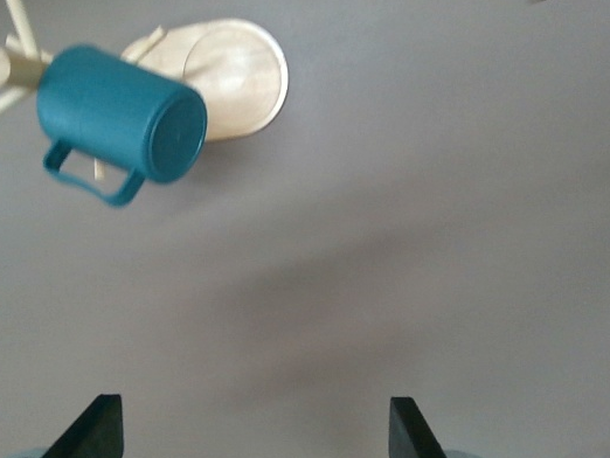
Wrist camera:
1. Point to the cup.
<119, 124>
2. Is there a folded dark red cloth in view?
No.
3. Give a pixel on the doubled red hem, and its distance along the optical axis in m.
No doubled red hem in view.
